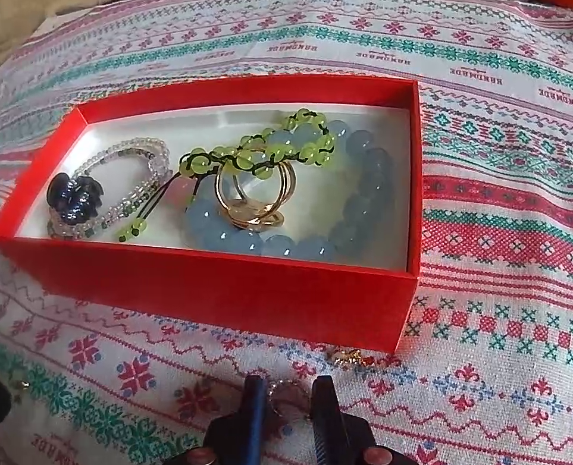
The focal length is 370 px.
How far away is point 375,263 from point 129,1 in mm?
527

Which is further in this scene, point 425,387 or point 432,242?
point 432,242

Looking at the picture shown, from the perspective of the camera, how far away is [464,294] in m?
0.13

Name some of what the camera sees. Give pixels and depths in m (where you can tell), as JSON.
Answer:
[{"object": "red box", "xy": [229, 292], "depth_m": 0.112}, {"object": "gold trinket", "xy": [351, 356], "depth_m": 0.127}, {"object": "small silver ring", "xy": [289, 392]}]

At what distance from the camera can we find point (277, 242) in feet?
0.38

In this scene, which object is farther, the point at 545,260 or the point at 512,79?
the point at 512,79

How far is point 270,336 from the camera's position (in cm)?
13.6

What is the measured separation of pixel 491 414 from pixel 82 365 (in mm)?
166

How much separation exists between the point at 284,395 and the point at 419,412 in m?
0.05

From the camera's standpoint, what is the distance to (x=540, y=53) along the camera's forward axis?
0.23m

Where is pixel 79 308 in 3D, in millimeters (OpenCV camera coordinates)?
(-103, 34, 159)

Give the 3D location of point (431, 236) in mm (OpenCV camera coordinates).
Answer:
(65, 1, 157)

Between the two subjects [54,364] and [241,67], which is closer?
[54,364]

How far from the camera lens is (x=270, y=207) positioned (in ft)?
0.41

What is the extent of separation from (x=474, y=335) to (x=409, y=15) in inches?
11.26

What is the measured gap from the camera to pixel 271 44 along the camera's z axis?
0.28 metres

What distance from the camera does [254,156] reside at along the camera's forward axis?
4.39 inches

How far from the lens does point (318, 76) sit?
0.470ft
